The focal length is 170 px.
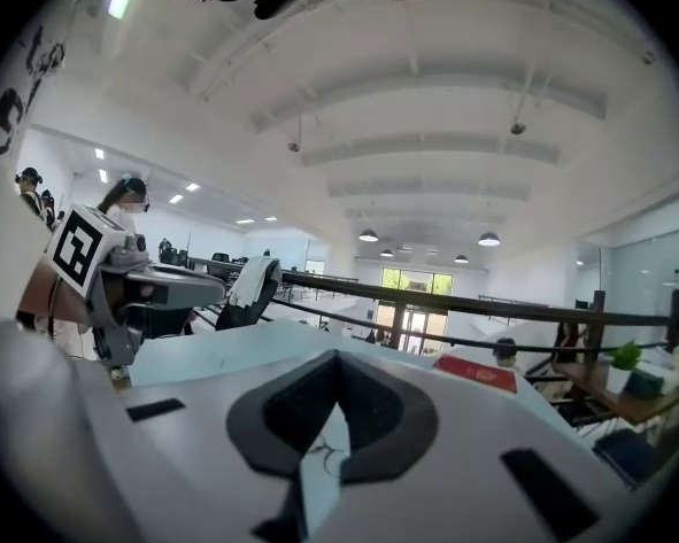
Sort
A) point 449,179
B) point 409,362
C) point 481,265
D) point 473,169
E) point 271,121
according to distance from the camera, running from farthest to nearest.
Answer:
point 481,265 → point 449,179 → point 473,169 → point 271,121 → point 409,362

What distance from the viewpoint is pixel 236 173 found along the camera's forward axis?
8.169 feet

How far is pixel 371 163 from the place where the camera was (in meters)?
3.66

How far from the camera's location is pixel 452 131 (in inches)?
89.10

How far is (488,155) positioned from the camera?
7.930 ft

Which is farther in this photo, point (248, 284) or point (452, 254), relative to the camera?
point (452, 254)

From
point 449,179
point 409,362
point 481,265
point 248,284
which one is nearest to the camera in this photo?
point 409,362

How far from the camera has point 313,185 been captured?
167.48 inches

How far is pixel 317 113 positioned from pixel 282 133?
82.4 centimetres

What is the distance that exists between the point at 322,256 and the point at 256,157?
3.41 meters

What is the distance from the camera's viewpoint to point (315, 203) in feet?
14.66

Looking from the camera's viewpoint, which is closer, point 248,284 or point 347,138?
point 248,284

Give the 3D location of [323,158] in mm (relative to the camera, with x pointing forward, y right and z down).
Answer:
(3534, -378, -2572)

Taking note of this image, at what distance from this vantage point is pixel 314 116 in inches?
95.80

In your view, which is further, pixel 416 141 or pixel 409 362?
pixel 416 141

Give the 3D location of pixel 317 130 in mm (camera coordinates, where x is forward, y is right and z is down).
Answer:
(2800, -439, -2751)

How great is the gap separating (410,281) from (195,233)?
723.0 centimetres

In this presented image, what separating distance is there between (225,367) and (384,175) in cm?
479.8

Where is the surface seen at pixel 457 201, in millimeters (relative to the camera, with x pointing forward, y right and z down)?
(4175, 3393, -2008)

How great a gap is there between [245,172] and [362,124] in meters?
2.30

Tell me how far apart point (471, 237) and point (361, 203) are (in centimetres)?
395.0

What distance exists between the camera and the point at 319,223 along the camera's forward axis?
4757 mm

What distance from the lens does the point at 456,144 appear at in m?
2.43
